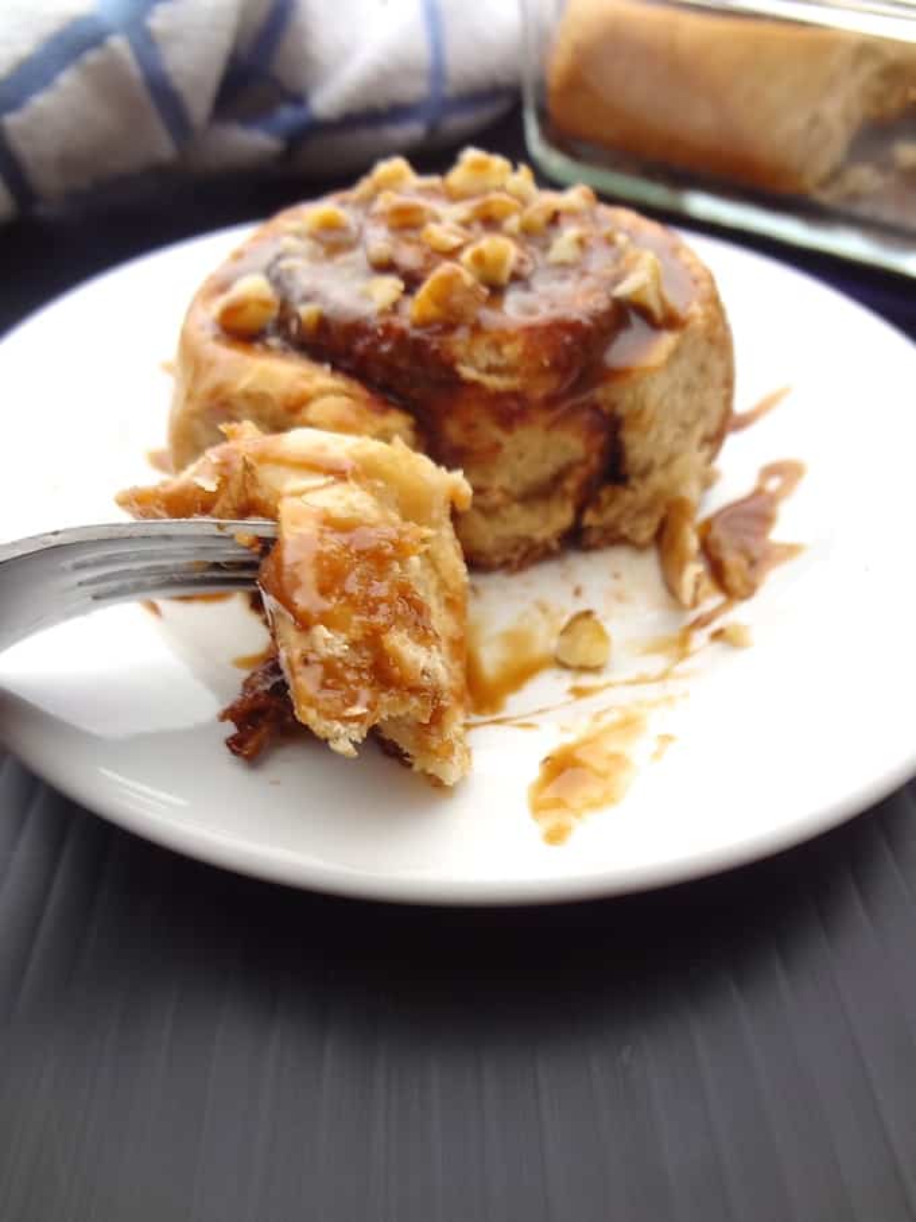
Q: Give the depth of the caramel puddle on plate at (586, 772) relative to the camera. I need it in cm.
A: 25 centimetres.
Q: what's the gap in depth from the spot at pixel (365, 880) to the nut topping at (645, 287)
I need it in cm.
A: 5 centimetres.
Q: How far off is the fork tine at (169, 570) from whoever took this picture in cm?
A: 26 centimetres.
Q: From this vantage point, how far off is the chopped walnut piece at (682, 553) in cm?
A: 30 centimetres.
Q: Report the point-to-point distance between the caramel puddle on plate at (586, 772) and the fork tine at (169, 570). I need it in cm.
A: 6 centimetres.
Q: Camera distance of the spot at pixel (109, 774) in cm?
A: 25 centimetres.
